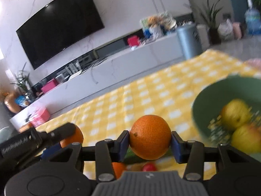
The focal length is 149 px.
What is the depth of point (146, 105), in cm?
45.5
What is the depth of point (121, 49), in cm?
186.0
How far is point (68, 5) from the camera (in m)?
1.342
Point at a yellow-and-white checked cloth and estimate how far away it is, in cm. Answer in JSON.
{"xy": [152, 92], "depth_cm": 50.4}
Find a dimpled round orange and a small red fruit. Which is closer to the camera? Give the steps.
Dimpled round orange: at (150, 137), depth ≈ 11.6 cm
Small red fruit: at (149, 167), depth ≈ 25.0 cm
Depths: 11.6 < 25.0
Closer: dimpled round orange
